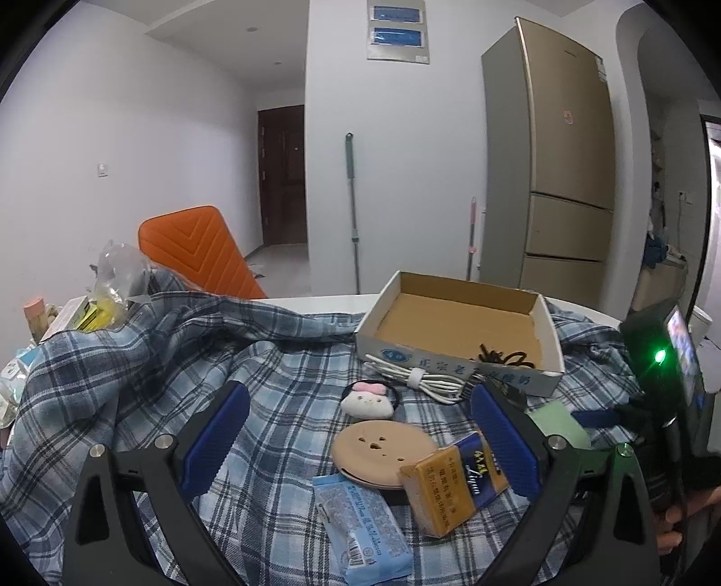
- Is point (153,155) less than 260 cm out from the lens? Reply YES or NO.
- YES
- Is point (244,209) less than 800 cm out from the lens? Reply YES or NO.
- YES
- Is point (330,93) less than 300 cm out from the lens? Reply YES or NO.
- YES
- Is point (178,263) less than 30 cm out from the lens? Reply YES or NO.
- NO
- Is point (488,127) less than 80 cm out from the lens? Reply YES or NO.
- NO
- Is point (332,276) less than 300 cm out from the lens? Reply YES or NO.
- YES
